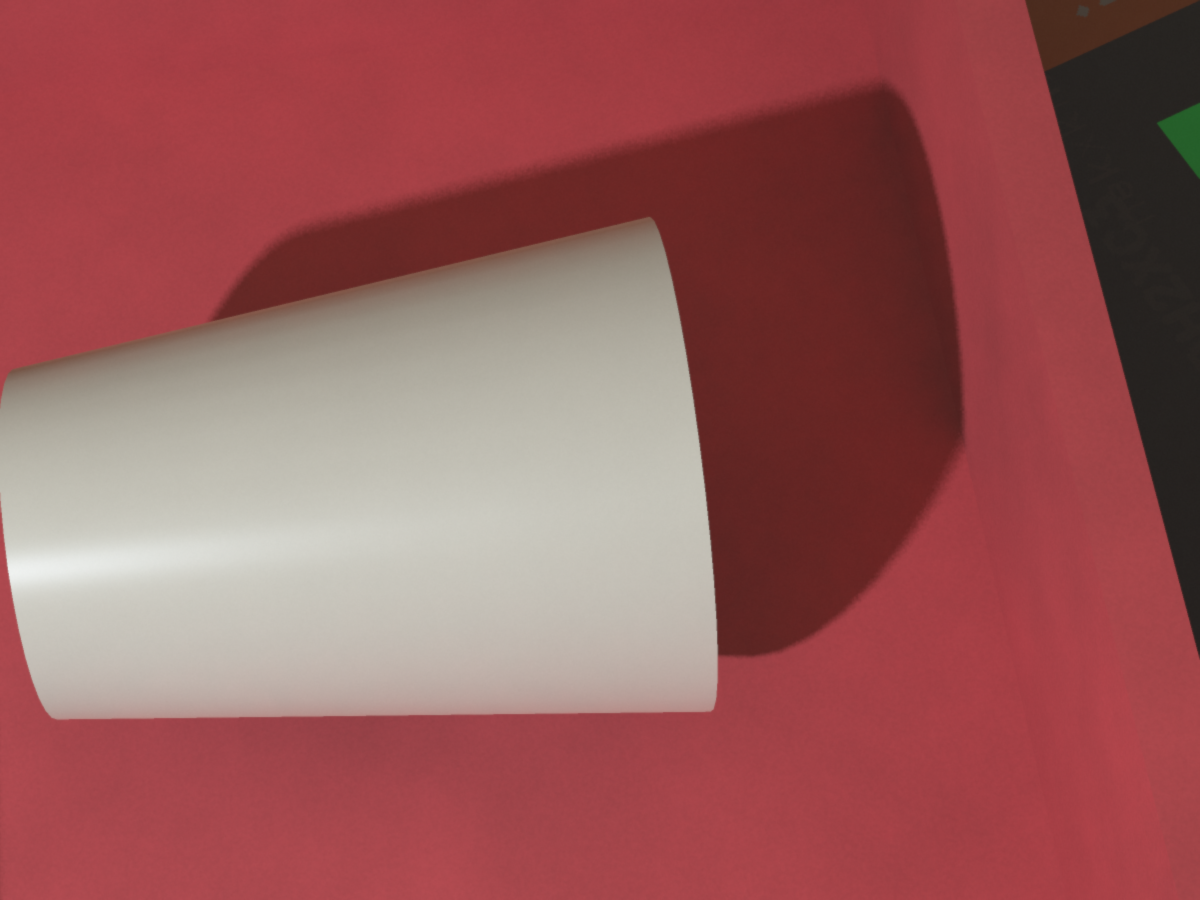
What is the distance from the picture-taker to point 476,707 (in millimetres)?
418

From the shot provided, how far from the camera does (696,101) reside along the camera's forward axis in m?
0.52

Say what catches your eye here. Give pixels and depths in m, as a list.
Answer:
- cup (375, 502): 0.393 m

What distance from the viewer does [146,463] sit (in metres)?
0.40

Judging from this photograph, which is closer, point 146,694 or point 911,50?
point 146,694

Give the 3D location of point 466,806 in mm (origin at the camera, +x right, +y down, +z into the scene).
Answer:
(-24, 64, 449)

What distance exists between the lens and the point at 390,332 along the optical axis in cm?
40.4

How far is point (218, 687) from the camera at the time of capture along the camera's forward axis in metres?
0.41

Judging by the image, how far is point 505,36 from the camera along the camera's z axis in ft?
1.73

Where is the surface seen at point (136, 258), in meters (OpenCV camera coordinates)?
(-0.093, -0.039, 0.502)

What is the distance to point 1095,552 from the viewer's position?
15.43 inches

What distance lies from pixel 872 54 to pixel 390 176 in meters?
0.10

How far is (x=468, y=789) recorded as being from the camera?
1.478 ft

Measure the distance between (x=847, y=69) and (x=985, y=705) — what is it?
0.14 m

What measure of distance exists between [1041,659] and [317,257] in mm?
167

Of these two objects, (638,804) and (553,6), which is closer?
(638,804)

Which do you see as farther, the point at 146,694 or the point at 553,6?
the point at 553,6

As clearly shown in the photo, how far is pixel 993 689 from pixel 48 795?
0.567 ft
